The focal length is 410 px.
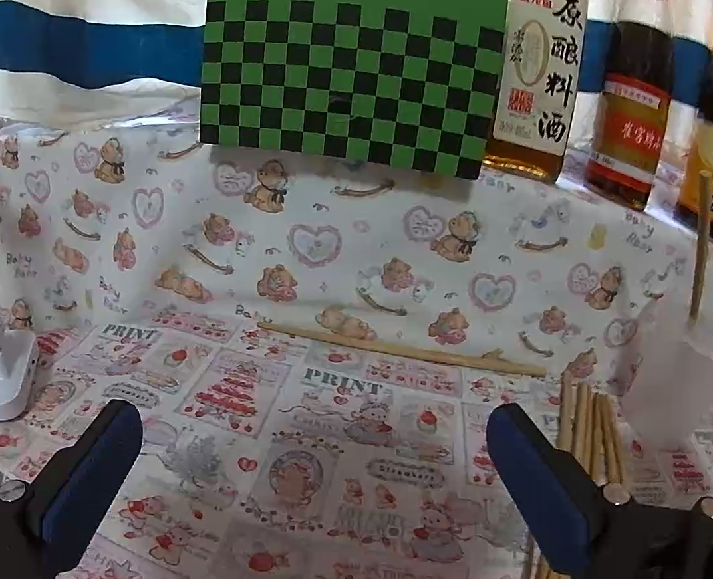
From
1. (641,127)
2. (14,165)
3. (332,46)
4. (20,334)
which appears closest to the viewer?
(332,46)

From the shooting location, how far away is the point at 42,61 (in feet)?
0.711

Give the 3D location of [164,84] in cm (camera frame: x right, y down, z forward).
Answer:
(-15.5, -17.2, 28.1)

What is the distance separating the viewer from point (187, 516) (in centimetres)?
16.0

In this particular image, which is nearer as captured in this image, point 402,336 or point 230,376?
point 230,376

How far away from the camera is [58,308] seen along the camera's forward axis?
1.083ft

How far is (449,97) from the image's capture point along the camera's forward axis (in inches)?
8.16

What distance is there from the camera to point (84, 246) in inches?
11.65

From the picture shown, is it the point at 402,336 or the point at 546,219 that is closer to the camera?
the point at 546,219

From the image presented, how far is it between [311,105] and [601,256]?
0.751ft

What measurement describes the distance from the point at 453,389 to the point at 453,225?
0.380ft

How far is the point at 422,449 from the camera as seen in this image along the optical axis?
0.750ft

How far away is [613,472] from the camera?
0.715 feet

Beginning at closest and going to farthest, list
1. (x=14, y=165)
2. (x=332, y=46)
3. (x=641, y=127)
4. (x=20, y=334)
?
(x=332, y=46)
(x=20, y=334)
(x=641, y=127)
(x=14, y=165)

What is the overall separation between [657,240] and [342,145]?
25.0 cm

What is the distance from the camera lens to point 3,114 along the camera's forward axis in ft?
0.739

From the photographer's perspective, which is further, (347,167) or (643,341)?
(643,341)

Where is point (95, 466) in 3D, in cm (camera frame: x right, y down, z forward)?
(-5.7, 4.0, 7.1)

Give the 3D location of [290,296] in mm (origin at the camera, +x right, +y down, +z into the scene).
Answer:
(-49, 5, 299)

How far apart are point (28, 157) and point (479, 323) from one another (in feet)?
1.335

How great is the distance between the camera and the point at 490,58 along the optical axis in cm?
19.3

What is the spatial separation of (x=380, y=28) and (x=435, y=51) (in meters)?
0.032

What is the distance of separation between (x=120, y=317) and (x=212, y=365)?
111 millimetres
